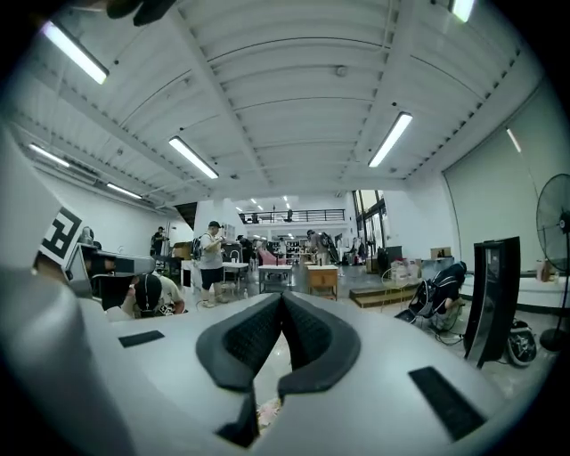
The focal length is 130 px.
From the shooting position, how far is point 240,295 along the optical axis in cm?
275.7

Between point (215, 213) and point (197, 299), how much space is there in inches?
85.44

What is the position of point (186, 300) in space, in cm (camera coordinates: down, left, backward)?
(153.2, 196.8, -215.3)

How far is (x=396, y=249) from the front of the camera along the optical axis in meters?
2.857

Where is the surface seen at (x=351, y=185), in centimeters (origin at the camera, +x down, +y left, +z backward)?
(-97.8, -167.2, -301.4)

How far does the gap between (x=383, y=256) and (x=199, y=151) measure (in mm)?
4917

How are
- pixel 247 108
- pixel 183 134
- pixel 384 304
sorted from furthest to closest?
pixel 384 304 > pixel 183 134 > pixel 247 108

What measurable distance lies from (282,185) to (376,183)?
7.864 ft

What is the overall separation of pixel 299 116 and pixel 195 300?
12.054 ft

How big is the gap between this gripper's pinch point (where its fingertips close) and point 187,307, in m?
2.851

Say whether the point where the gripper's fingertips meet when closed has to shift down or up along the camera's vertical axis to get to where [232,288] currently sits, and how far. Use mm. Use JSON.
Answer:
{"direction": "down", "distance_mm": 1404}

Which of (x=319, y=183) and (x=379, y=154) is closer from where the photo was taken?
(x=379, y=154)

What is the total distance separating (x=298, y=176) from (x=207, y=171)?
1.956 meters

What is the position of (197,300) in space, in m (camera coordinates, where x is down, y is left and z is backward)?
(1.542, 1.762, -2.245)

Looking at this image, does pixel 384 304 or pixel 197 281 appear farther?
pixel 197 281

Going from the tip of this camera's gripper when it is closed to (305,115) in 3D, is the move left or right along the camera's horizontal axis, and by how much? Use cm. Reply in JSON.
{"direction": "right", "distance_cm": 29.1}

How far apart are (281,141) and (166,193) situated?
13.339 feet

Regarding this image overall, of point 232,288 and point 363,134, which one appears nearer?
point 363,134

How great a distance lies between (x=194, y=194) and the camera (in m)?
3.488

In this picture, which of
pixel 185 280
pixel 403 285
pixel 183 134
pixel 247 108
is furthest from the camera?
pixel 185 280

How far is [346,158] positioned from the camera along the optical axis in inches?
89.92

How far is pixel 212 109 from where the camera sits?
1.249 metres

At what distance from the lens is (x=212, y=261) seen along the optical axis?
2148 mm

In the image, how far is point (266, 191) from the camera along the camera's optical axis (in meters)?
3.408

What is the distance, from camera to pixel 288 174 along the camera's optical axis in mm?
2922

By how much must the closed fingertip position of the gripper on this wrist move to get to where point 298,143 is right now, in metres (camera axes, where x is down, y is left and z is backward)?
(-1.394, -0.260, -1.884)

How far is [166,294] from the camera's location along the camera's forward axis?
80.4 centimetres
